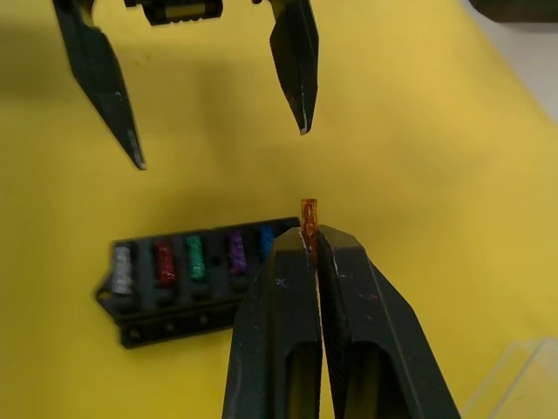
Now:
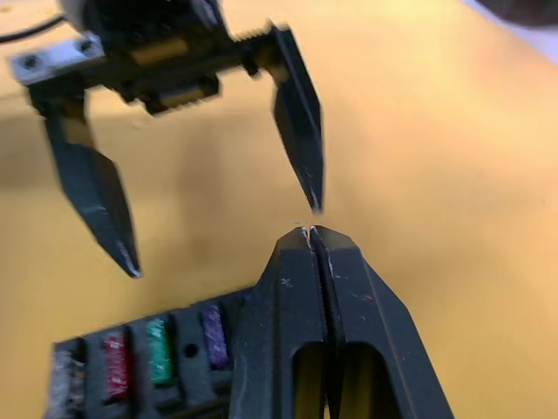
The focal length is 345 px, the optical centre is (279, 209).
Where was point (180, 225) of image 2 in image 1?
[180, 153]
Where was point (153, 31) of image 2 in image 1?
out of view
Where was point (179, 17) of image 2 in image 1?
out of view
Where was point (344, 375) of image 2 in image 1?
on the gripper
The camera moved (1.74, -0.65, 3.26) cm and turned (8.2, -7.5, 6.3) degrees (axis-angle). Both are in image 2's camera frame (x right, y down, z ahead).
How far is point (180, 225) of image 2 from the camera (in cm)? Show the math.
In image 1: (180, 153)
Lens distortion: small
Corrected for the turn = (180, 153) rotated by (-8.2, 7.5, -6.3) degrees = (226, 212)
Shift in x = 226 − 180 = 46 px
Pixels from centre = 226 − 279 = -53 px
Depth = (focal length × move right − pixels from centre × move ahead) ÷ shift = (345 × 1.74 − (-53) × 3.26) ÷ 46 = (600.3 − (-172.78)) ÷ 46 = 773.08 ÷ 46 = 16.8 cm
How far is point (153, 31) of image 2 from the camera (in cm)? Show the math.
In image 1: out of view, so can't triangulate
Depth by eye ≈ 12.8 cm
